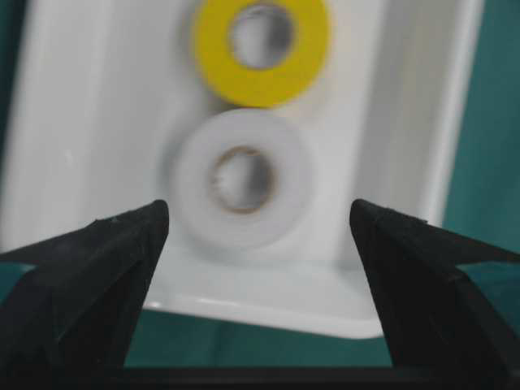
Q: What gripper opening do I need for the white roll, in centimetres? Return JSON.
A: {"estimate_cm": 7.5}
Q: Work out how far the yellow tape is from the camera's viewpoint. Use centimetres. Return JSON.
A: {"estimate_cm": 27.6}
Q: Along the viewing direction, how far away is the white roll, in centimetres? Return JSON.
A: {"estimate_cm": 27.9}
